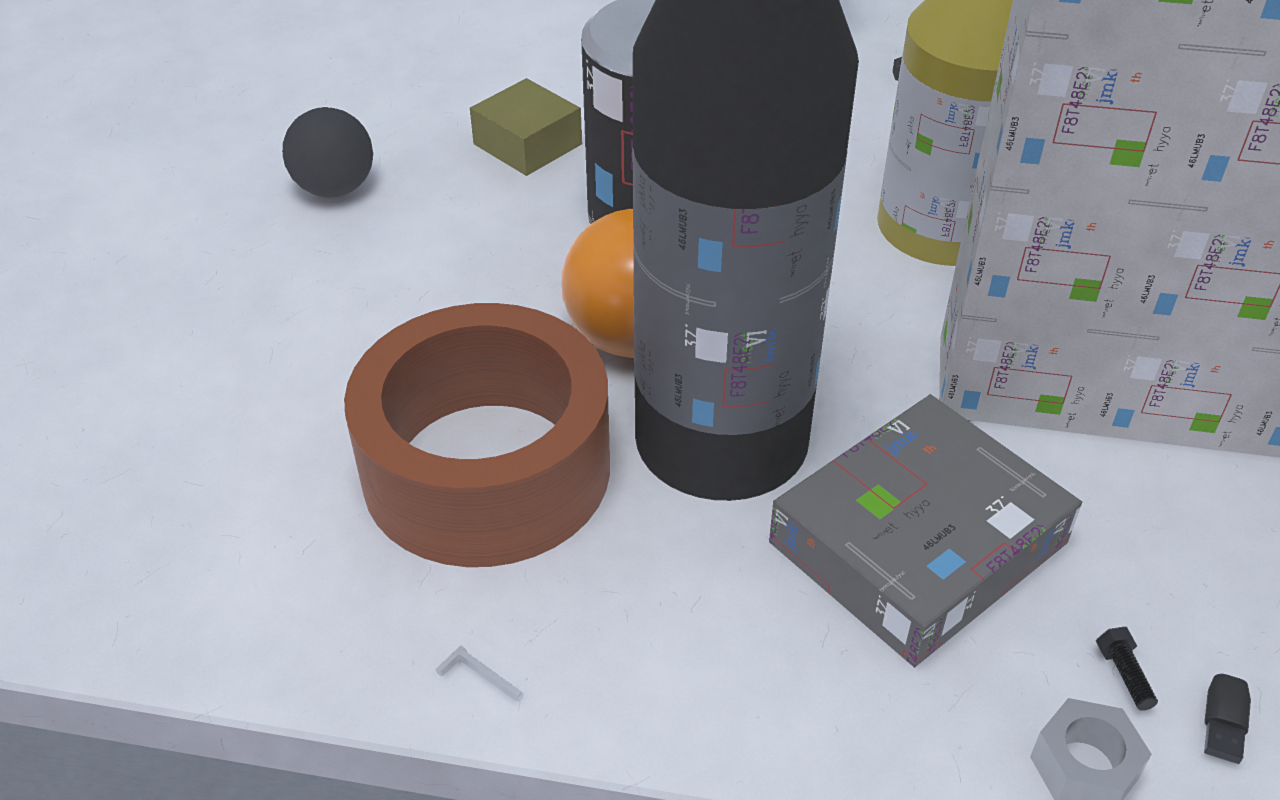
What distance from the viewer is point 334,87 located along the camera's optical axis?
0.773 metres

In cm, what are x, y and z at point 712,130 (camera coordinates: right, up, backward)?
(2.3, 8.6, -42.1)

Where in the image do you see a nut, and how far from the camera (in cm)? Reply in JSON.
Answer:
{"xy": [1098, 734], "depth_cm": 46.0}

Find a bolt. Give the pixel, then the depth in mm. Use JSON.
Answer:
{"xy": [1127, 665], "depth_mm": 479}

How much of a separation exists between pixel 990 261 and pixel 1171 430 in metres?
0.121

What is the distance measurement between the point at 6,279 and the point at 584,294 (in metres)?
0.299

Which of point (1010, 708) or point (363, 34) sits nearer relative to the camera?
point (1010, 708)

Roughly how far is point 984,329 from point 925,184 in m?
0.115

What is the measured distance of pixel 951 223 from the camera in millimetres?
637

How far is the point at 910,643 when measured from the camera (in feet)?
1.583

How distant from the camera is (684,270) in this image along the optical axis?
0.467 metres

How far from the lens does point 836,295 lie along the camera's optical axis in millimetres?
640

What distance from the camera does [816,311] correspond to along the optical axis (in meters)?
0.494

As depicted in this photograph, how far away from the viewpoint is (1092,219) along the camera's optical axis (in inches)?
19.50

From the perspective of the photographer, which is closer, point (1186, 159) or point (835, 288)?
point (1186, 159)

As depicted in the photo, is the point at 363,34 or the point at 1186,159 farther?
the point at 363,34

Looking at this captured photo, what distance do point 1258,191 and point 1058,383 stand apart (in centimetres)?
11.5

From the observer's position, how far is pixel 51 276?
2.136 feet

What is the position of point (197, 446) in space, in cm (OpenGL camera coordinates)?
(-19.2, -2.0, -57.0)
